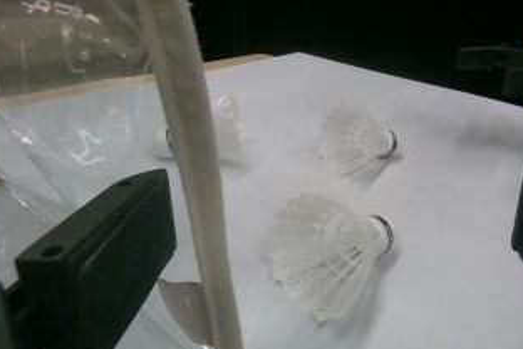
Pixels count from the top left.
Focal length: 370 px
If the white plastic shuttlecock near (x=354, y=140) swapped spots with whatever lies at the centre of the frame, would the white plastic shuttlecock near (x=354, y=140) head right or left?
left
Were the white plastic-skirted shuttlecock near (x=232, y=146) swapped with the white plastic shuttlecock near (x=354, y=140), would the white plastic-skirted shuttlecock near (x=232, y=146) move toward the right side of the frame?
yes
